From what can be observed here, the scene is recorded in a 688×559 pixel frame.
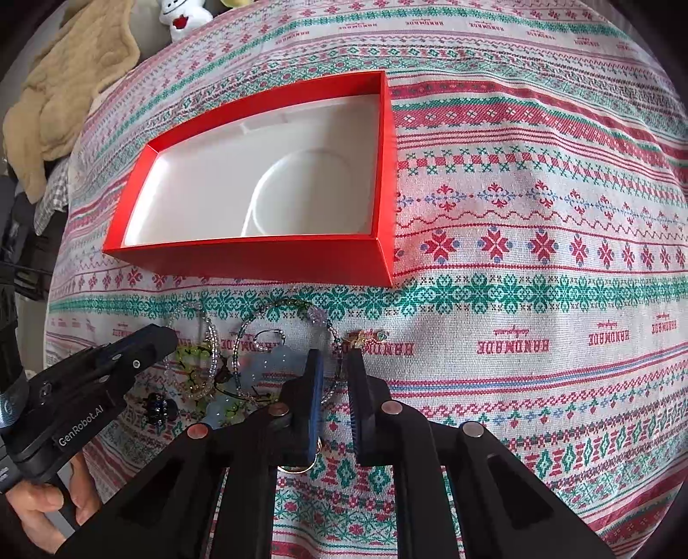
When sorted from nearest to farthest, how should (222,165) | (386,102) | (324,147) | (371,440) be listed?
(371,440) → (386,102) → (324,147) → (222,165)

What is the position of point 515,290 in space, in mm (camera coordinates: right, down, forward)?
(89, 0, 109)

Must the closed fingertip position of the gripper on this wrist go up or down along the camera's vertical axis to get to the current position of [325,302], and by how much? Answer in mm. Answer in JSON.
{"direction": "up", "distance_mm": 31}

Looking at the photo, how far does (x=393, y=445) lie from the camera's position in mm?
67

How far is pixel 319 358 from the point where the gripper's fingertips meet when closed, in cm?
2.1

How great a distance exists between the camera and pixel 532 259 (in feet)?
0.35

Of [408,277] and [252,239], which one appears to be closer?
[252,239]

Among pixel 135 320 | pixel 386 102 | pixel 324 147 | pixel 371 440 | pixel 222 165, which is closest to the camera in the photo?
pixel 371 440

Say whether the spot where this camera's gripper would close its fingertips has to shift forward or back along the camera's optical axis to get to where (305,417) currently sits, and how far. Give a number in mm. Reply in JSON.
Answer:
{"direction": "back", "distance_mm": 54}

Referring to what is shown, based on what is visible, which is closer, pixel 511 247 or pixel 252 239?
pixel 252 239

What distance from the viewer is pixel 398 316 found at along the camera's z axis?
0.12 metres

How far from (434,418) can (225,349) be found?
0.12 m

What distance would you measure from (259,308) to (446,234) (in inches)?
4.24

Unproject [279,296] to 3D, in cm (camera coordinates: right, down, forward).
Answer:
(-3.1, 0.3, 14.1)

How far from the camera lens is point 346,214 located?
101 millimetres

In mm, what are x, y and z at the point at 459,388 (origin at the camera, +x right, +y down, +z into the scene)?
(58, 46, 109)

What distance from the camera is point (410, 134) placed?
0.479 ft

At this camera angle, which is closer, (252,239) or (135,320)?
(252,239)

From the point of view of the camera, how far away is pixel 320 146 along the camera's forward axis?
11.6 centimetres

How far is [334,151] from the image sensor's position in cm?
11.2

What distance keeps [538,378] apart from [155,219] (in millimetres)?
248

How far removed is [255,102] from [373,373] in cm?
16.4

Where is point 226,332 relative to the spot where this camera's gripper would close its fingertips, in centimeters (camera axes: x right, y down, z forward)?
(-6.7, -1.1, 1.9)

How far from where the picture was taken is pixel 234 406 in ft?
0.45

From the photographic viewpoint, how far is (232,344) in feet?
0.48

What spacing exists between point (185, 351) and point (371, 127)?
0.17 meters
